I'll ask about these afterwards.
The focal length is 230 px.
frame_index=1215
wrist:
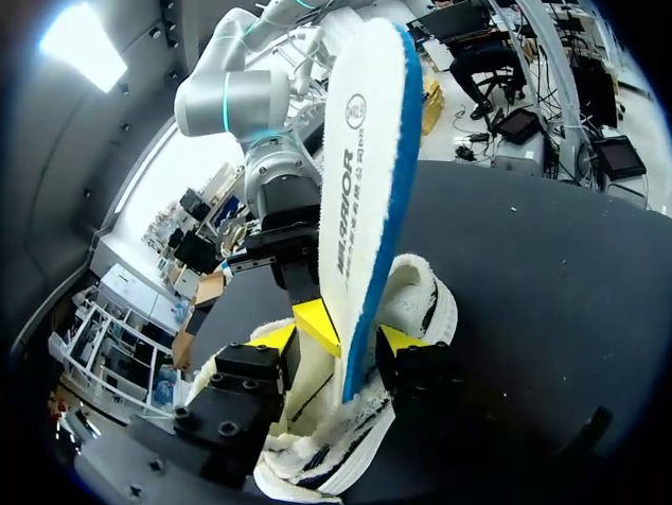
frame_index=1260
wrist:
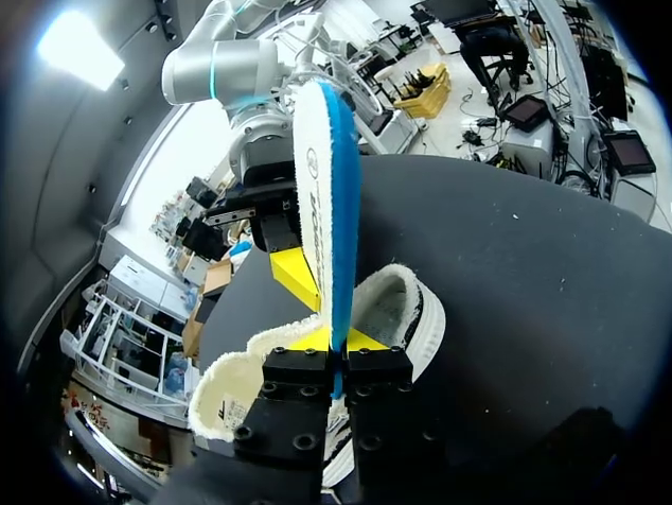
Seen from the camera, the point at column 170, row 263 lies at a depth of 371.8 cm.
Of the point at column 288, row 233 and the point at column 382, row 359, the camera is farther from the point at column 288, row 233.
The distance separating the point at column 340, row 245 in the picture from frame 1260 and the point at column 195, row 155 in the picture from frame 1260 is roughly 482.7 cm.
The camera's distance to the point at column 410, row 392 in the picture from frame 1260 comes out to 6.4 cm.
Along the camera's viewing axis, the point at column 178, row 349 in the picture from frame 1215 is 128.7 cm out.
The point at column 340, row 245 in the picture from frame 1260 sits 7.0 cm from the camera.
